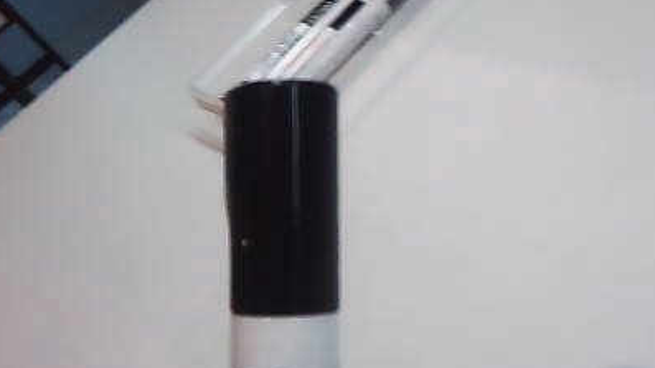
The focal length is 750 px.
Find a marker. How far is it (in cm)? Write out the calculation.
Pixel: (281, 124)
Opposite edges: (231, 309), (336, 307)
Apparent size = sqrt((336 - 231)**2 + (309 - 307)**2) = 105 px
True size ~ 1.4 cm
Depth = focal length * true size / apparent size = 750 * 1.4 / 105 = 10.0 cm
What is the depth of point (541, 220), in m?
0.298
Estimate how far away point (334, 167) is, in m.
0.105
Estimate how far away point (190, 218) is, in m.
0.434
